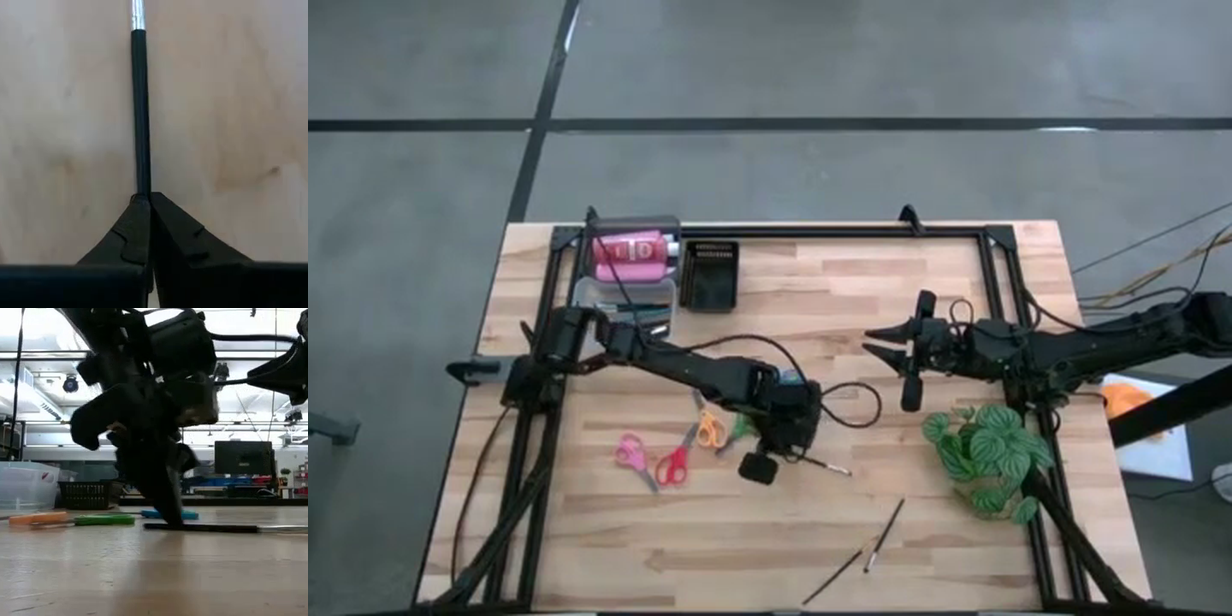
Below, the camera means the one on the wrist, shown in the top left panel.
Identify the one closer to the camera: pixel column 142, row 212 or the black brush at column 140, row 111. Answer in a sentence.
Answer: Between pixel column 142, row 212 and the black brush at column 140, row 111, the lens is nearest to pixel column 142, row 212.
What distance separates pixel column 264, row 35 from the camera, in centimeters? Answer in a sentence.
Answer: The range from the camera to pixel column 264, row 35 is 13.1 centimeters.
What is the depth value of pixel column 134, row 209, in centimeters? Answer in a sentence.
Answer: The camera sees pixel column 134, row 209 at a depth of 8.8 centimeters.
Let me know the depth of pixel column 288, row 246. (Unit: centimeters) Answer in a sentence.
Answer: From the lens, pixel column 288, row 246 is about 12.6 centimeters away.
